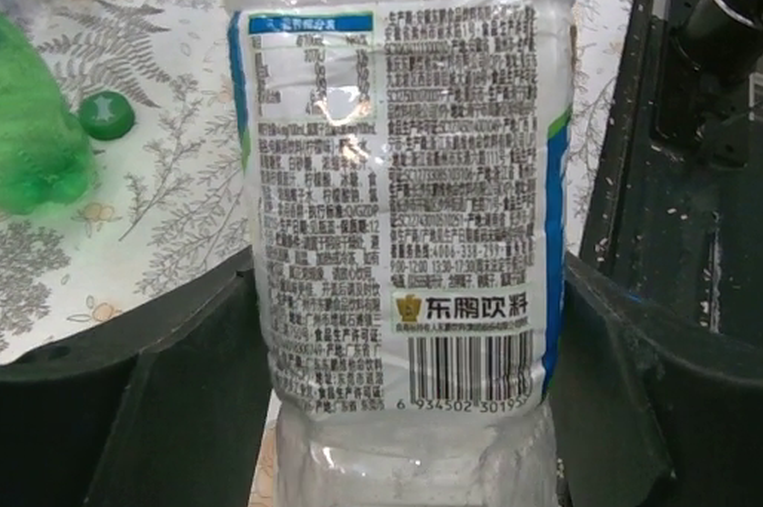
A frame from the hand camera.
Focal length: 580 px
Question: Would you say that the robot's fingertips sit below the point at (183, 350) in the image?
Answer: no

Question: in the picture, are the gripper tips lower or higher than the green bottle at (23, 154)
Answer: lower

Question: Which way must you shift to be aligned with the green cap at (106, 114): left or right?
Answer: left

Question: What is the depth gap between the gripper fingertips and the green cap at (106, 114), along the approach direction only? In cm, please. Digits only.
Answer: 16.6

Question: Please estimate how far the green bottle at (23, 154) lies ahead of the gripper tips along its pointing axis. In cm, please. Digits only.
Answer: 10.1

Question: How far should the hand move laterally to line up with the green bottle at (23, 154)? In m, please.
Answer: 0.186 to the left

